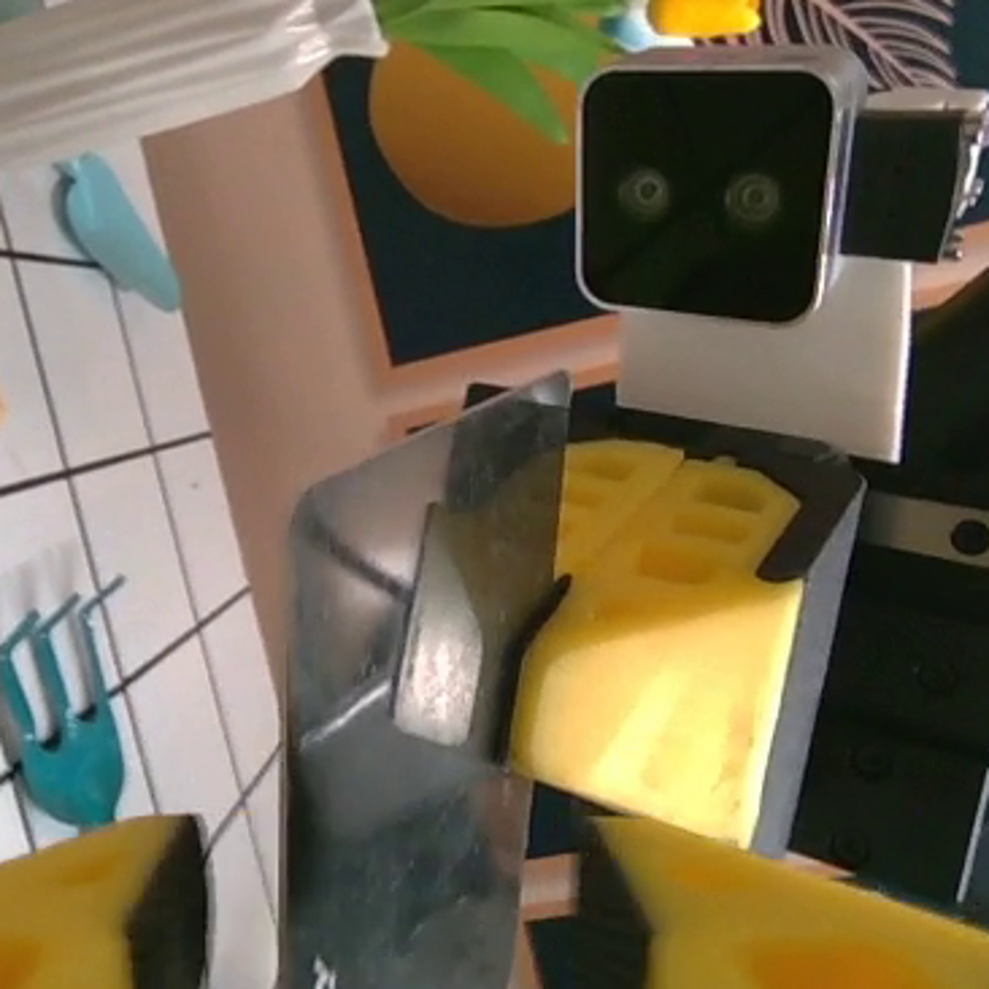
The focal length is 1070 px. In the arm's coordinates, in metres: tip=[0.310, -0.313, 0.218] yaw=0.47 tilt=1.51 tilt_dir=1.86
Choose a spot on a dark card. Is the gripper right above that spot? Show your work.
Dark card: at (395, 849)
Going straight down, the gripper lands at: (352, 872)
Offset right in the picture ≈ 0.007 m
Offset up in the picture ≈ 0.007 m
Picture right, in the arm's axes = (cos(yaw), sin(yaw)) = (cos(0.47), sin(0.47)) = (0.892, 0.453)
Picture up, in the arm's axes = (-sin(yaw), cos(yaw)) = (-0.453, 0.892)
Move = offset right · picture right + offset up · picture up = 0.007 · (0.892, 0.453) + 0.007 · (-0.453, 0.892) = (0.003, 0.009) m
New position = tip + move = (0.310, -0.313) + (0.003, 0.009) = (0.313, -0.304) m
Distance to move = √(0.003² + 0.009²) = 0.009 m
Lined up (within 0.02 m)? 0.009 < 0.02, so yes
